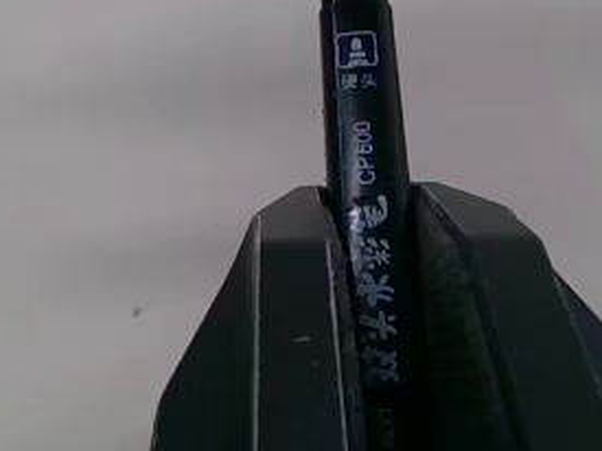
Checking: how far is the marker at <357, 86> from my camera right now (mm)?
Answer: 97 millimeters
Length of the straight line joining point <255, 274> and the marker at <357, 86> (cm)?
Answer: 3.2 centimeters
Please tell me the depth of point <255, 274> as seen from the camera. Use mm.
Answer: 75 millimeters
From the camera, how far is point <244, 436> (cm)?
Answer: 6.2 centimeters
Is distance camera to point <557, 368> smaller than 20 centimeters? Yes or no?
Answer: Yes
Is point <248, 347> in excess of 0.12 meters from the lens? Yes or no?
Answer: No
